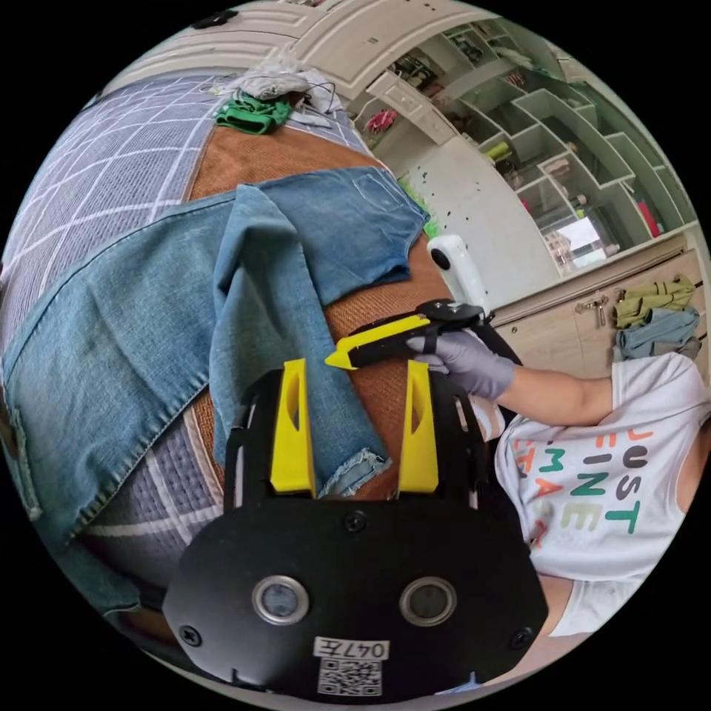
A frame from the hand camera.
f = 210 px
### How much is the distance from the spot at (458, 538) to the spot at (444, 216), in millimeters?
2564

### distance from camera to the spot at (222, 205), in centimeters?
29.1

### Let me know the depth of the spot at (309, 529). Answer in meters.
0.045

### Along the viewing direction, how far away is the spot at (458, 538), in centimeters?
4.1

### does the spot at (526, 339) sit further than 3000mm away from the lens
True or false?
false

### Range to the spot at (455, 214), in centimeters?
171.9

